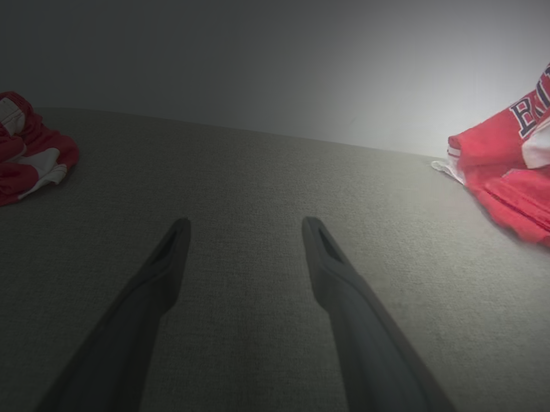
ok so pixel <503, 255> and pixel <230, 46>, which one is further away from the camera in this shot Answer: Pixel <230, 46>.
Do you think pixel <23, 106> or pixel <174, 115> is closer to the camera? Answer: Pixel <23, 106>.
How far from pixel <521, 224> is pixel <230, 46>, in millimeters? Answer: 522 mm.
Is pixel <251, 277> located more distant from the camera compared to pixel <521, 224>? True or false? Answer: False.
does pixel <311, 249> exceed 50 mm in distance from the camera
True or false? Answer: True.
